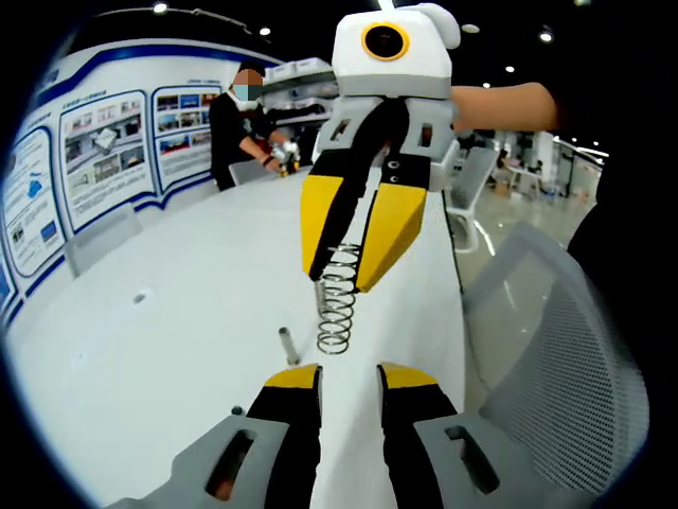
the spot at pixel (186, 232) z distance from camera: 0.627 m
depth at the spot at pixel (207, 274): 0.413 m
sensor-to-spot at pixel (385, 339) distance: 0.278 m
